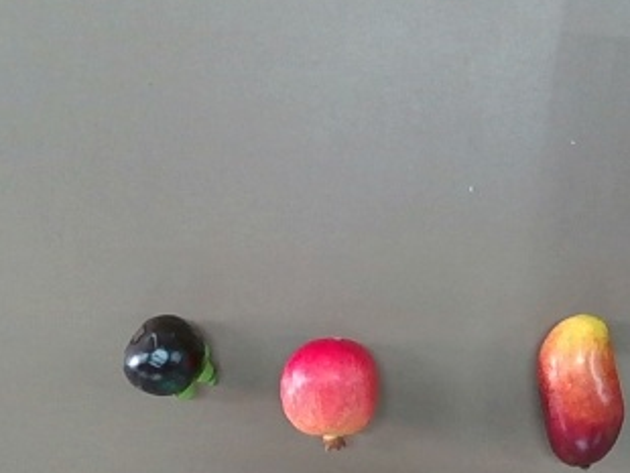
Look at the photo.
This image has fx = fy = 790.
Are the camera and pixel x=135, y=364 separated by more than 0.8 metres?
1: No
2: Yes
1
Report the depth value at pixel x=612, y=141.
1: 0.99 metres
2: 1.61 metres
3: 0.61 metres
3
Need depth of pixel x=108, y=311 from the camera.
1: 0.68 metres
2: 1.22 metres
1
Tell me the distance from the camera to pixel x=59, y=212.
1: 0.44 metres
2: 0.68 metres
2
Depth to pixel x=185, y=21, please.
1: 0.65 metres
2: 0.34 metres
1
